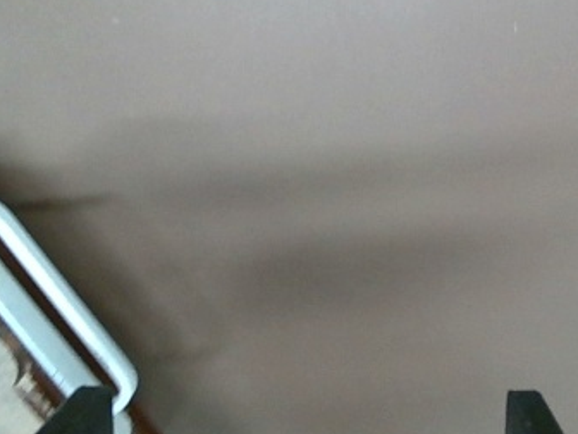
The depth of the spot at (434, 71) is 0.52 metres.
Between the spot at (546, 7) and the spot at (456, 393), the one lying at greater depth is the spot at (456, 393).
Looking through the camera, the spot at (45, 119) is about 0.56 metres away.
